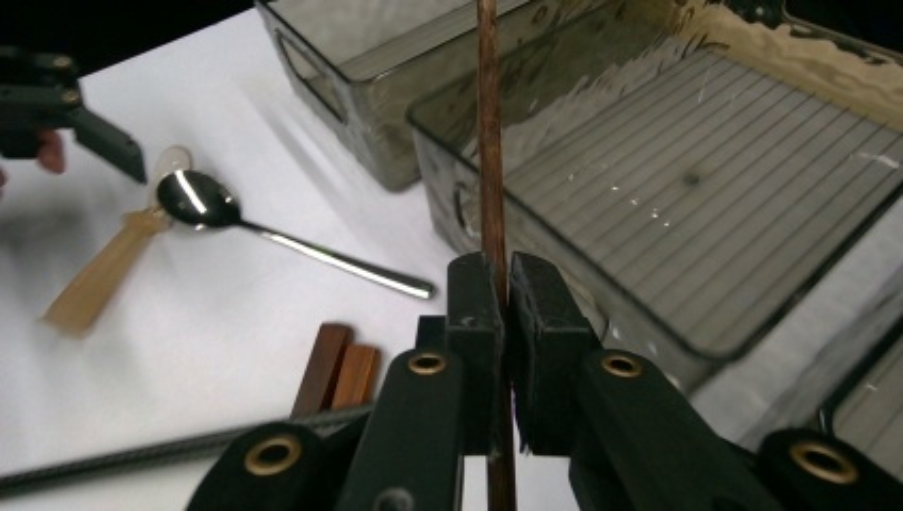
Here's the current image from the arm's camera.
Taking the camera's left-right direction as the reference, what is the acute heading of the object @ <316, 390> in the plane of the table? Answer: 81 degrees.
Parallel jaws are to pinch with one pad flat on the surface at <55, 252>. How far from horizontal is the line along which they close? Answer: 90 degrees.
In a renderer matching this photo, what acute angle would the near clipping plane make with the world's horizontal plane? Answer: 36 degrees.
